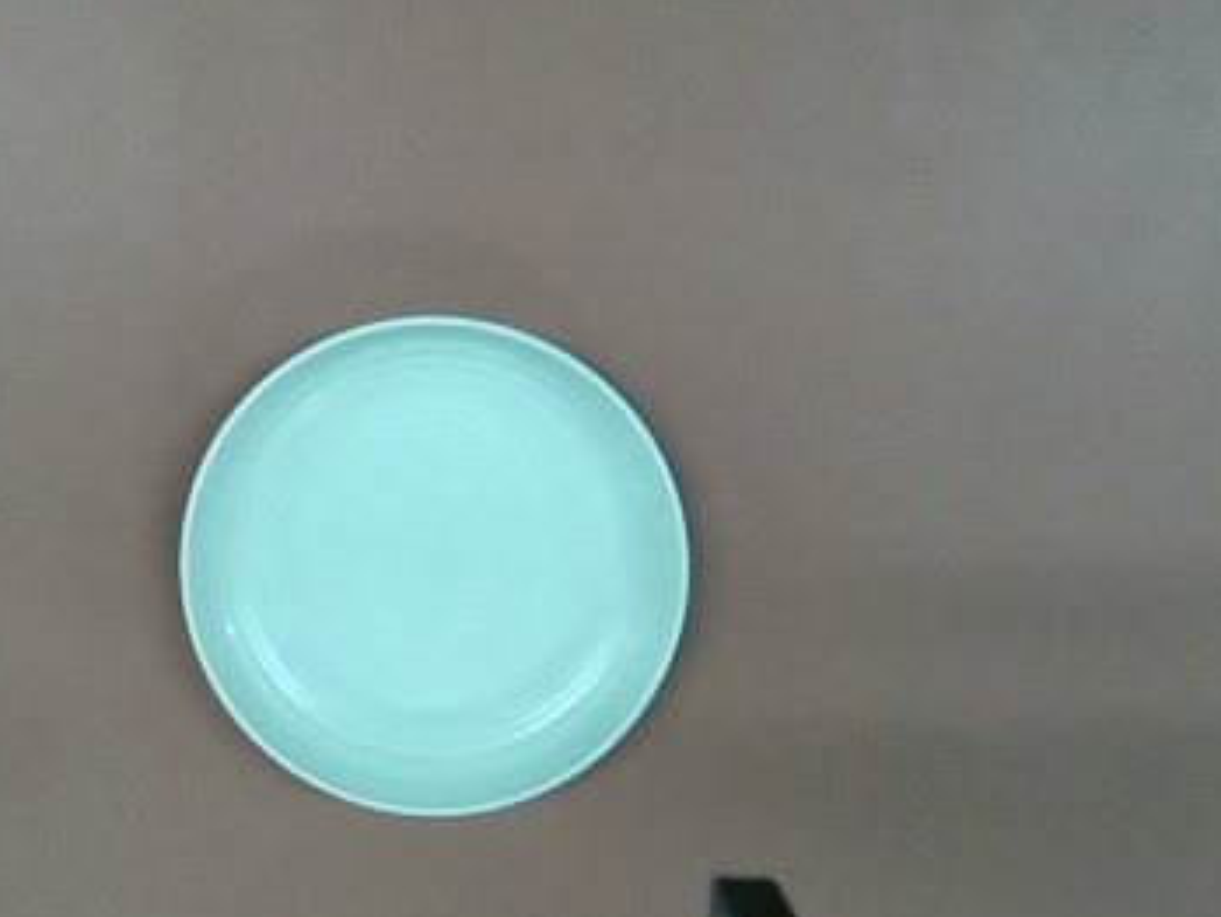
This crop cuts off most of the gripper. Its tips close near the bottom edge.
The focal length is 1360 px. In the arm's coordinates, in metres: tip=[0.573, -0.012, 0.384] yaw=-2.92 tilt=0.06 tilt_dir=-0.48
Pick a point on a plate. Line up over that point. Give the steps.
Plate: pixel (439, 540)
Where the gripper would land: (417, 489)
Error right in the picture: about 0.008 m
Error up in the picture: about -0.021 m
Picture right, in the arm's axes = (cos(yaw), sin(yaw)) = (cos(-2.92), sin(-2.92)) = (-0.976, -0.220)
Picture up, in the arm's axes = (-sin(yaw), cos(yaw)) = (0.220, -0.976)
Move = error right * picture right + error up * picture up = 0.008 * (-0.976, -0.220) + (-0.021) * (0.220, -0.976) = (-0.012, 0.019) m
Target = tip + move = (0.573, -0.012) + (-0.012, 0.019) = (0.561, 0.007) m
Distance to move = sqrt((-0.012)^2 + 0.019^2) = 0.022 m
Lined up before moving (within 0.02 m)? 0.022 >= 0.02, so no
